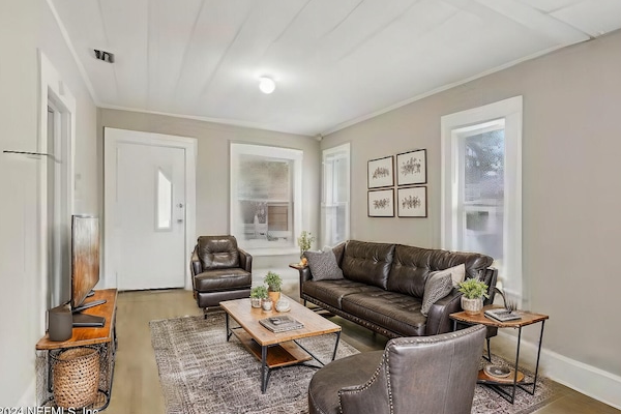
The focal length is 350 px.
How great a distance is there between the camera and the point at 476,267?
9.88 feet

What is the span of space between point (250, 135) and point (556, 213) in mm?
4390

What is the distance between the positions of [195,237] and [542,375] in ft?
14.9

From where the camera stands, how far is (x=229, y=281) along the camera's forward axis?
4216 mm

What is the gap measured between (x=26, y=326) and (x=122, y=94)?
322 cm

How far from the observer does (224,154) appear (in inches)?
222

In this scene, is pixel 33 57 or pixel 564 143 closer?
pixel 33 57

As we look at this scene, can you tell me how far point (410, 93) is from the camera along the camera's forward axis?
13.4ft

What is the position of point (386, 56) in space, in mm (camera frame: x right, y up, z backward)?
(675, 1335, -3136)

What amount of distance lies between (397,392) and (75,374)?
1931 mm

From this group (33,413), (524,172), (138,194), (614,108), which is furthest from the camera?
(138,194)

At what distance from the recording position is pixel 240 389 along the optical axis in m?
2.43

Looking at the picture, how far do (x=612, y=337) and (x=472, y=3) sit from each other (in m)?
2.50

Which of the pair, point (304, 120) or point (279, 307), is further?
point (304, 120)

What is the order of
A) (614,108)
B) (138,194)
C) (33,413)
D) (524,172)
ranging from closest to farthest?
(33,413)
(614,108)
(524,172)
(138,194)

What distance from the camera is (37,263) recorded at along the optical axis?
2190 mm

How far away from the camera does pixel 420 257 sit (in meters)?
3.56

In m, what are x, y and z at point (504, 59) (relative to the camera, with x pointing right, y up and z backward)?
(1.72, 1.31, -3.11)

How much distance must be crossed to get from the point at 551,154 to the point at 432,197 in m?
1.33

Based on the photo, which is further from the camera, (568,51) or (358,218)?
(358,218)

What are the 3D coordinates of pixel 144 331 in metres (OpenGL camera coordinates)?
(-1.68, -1.26, -3.59)

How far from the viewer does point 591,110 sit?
261 centimetres

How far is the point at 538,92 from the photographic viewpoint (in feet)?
9.72
